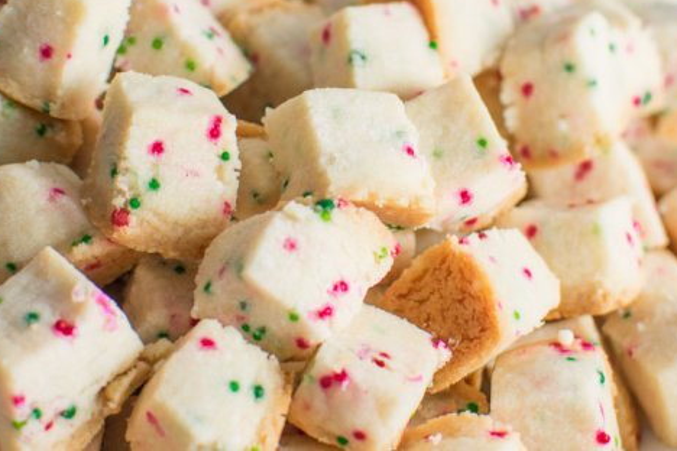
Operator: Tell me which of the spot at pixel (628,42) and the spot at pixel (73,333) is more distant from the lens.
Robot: spot at pixel (628,42)
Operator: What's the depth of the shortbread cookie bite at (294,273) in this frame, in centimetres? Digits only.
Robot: 23.2
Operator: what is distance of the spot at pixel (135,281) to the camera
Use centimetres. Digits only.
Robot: 24.0
